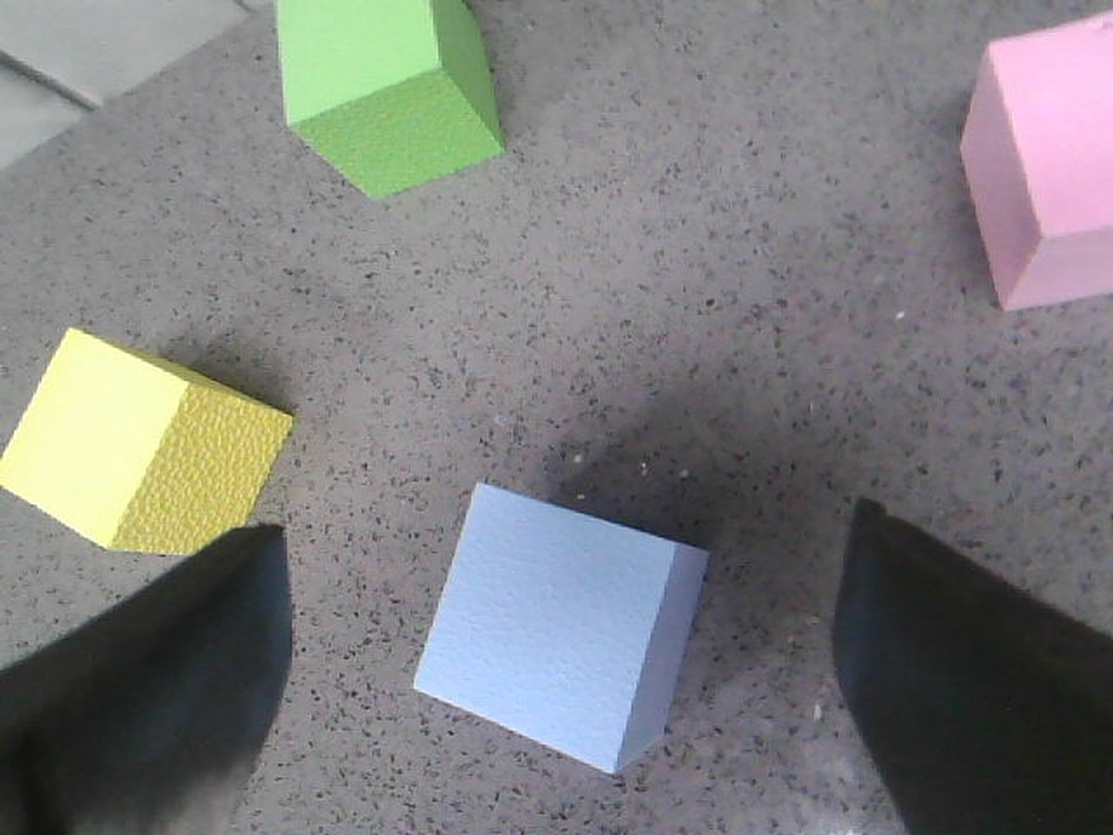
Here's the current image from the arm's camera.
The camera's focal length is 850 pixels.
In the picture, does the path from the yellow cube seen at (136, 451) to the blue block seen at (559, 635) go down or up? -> down
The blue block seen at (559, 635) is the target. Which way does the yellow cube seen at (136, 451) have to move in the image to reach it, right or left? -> right
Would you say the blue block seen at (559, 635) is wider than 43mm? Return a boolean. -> true
